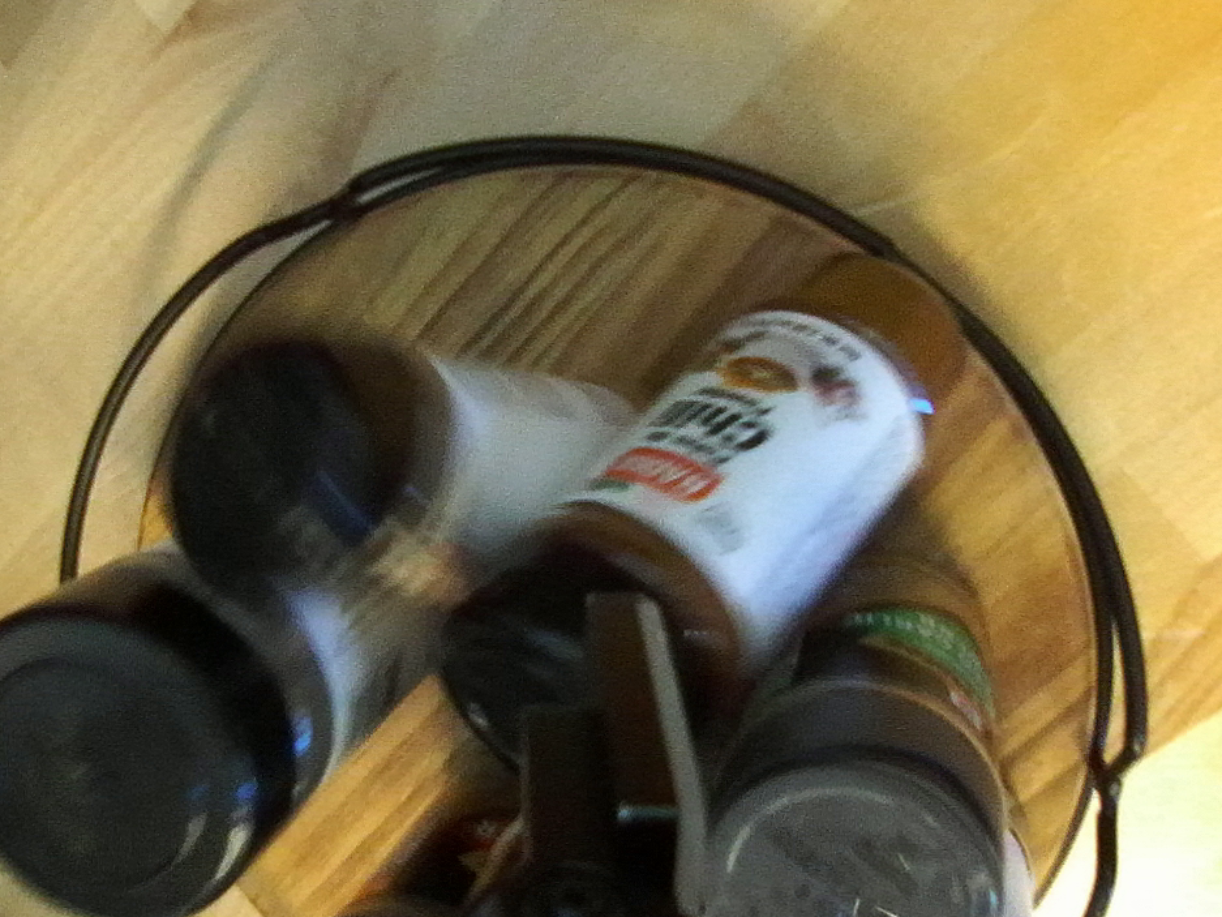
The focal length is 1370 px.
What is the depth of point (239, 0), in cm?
33.0
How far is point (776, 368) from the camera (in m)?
0.236
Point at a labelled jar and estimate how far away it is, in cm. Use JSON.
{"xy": [162, 707], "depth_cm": 20.6}
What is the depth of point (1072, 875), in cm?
31.6
